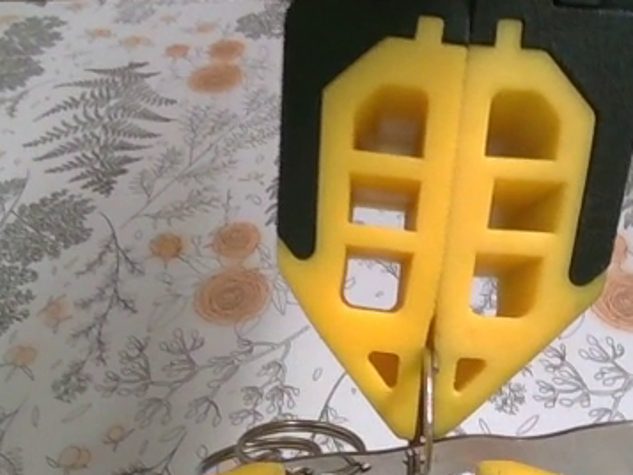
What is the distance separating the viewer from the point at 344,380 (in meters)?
0.321

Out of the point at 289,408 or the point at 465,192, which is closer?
the point at 465,192

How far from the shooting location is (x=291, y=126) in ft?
0.332

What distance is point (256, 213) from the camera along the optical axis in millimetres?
409

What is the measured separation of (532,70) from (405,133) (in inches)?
0.87

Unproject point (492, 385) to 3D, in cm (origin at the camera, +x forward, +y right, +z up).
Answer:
(10.8, 2.8, -2.4)

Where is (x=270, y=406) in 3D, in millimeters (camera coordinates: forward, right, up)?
(314, -20, -77)

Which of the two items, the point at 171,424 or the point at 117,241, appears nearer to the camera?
the point at 171,424

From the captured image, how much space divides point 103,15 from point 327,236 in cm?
57.1

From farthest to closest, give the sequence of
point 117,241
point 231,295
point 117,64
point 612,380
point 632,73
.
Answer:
point 117,64 > point 117,241 > point 231,295 > point 612,380 > point 632,73

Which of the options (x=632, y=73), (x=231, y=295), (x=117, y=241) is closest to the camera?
(x=632, y=73)

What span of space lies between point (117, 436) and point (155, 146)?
21.5 cm

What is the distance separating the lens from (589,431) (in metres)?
0.289

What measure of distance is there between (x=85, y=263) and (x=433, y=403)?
0.319 metres

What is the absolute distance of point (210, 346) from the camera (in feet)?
1.122

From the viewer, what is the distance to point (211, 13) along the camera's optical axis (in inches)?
23.57

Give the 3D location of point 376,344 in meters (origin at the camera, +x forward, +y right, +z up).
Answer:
(0.107, 0.010, -0.017)

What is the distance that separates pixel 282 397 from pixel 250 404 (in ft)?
0.048

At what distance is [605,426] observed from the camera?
28.9 centimetres

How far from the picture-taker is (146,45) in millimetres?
565

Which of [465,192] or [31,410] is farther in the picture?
[31,410]

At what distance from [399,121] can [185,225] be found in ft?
1.026

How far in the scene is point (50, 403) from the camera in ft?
1.072
